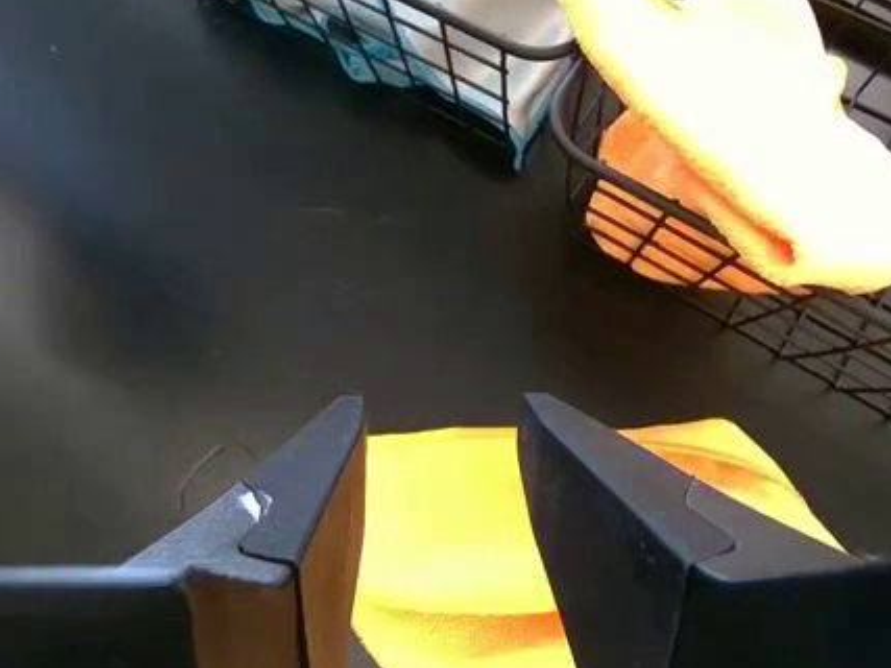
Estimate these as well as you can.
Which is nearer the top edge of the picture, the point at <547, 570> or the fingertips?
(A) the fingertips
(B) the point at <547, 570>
A
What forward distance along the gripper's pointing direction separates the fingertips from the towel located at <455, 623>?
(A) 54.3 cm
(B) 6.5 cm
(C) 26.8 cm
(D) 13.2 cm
D
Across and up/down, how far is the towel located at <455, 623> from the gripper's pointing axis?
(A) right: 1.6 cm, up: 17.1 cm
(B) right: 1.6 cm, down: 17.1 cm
B
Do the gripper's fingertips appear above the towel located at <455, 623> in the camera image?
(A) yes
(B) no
A
